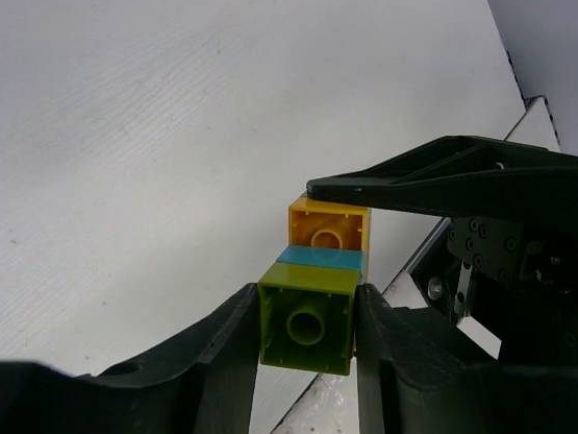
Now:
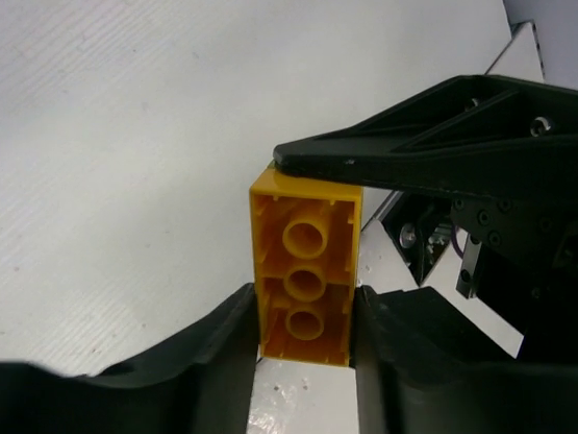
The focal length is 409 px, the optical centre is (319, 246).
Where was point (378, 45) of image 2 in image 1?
[405, 120]
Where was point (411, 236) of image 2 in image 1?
[438, 288]
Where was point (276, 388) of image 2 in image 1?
[312, 429]
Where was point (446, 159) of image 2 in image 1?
moved
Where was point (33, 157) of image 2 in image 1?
[126, 211]
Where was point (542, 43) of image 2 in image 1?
[554, 115]
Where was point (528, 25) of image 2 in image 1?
[540, 99]
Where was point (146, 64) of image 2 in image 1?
[216, 138]
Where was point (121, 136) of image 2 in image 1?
[193, 195]
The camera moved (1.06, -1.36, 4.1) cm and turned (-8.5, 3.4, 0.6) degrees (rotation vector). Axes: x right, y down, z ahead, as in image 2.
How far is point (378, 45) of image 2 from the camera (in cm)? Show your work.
Same point in image 1: (405, 120)
Lens distortion: small
Corrected for the turn = (405, 120) rotated by (8.5, -3.4, -0.6) degrees = (383, 51)
Disparity in y = 51 - 45 = 6 px, too small to triangulate
Depth by eye ≈ 39.5 cm
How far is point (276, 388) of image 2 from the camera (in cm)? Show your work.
Same point in image 1: (312, 429)
Lens distortion: small
Corrected for the turn = (312, 429) rotated by (8.5, -3.4, -0.6) degrees = (290, 361)
Disparity in y = 361 - 388 = -27 px
Pixels from centre = 361 - 246 = 115 px
Depth = (focal length · move down - pixels from centre · move ahead) / disparity = (409 · (-1.36) - 115 · 4.1) / (-27) = (-556.24 - 471.5) / (-27) = -1027.74 / (-27) = 38.1 cm
